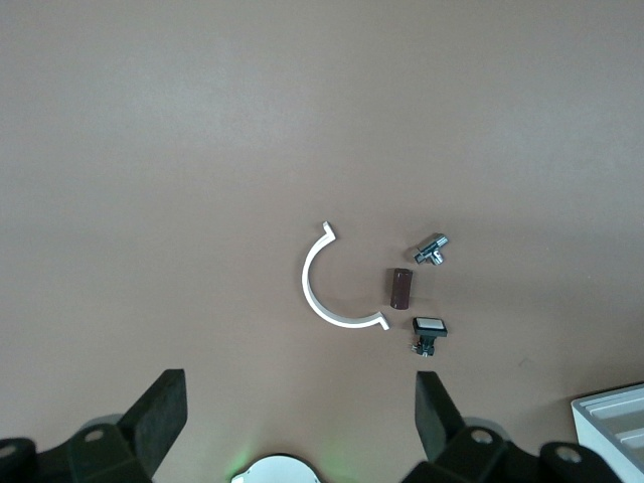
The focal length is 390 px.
Is the spot at pixel [520, 124] less than 30 cm out from the lens?
A: No B: Yes

A

Is the spot at pixel [503, 192] less than 100 cm out from the lens?
A: No B: Yes

B

Is the spot at pixel [441, 468] less than 5 cm out from the lens?
A: No B: Yes

A

Is the spot at pixel [332, 96] less than 90 cm out from the lens?
A: Yes B: No

A

Is the spot at pixel [428, 44] less than 70 cm out from the lens?
A: No B: Yes

B

Is the spot at pixel [543, 164] less than 30 cm out from the lens?
A: Yes B: No

B

Find the distance between the spot at pixel [363, 29] and the camera.
A: 32.0 cm B: 10.6 cm C: 55.5 cm D: 18.4 cm

C

In three-dimensional space, how far apart are the spot at pixel [543, 164] and the spot at pixel [503, 192]?
A: 13.4 cm B: 3.7 cm C: 25.4 cm D: 7.1 cm

D

